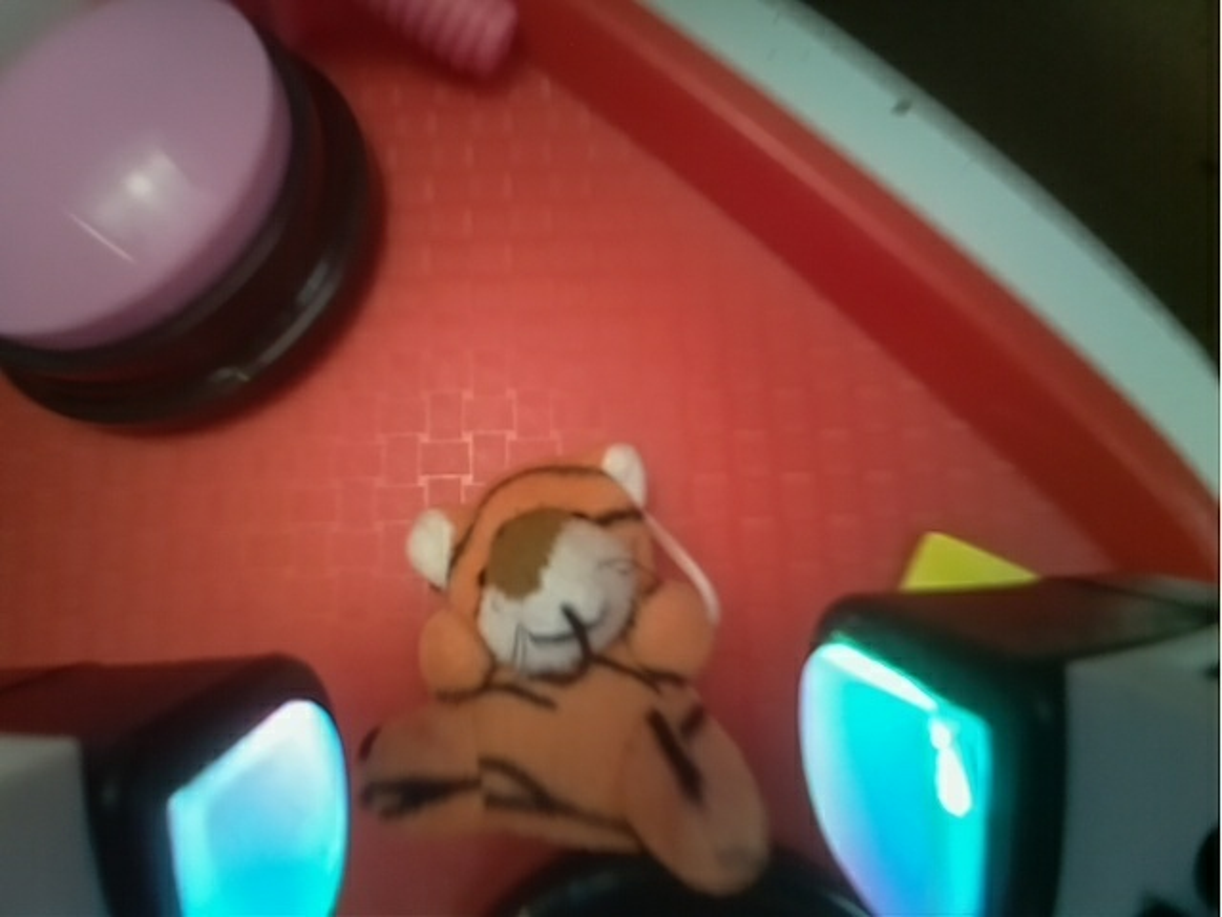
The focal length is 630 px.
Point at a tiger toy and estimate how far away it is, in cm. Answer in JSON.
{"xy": [564, 707], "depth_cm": 8.4}
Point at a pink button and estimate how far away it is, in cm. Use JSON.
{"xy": [144, 182], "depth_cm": 9.4}
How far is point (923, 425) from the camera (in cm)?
12.1
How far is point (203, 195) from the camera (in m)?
0.10
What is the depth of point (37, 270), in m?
0.09
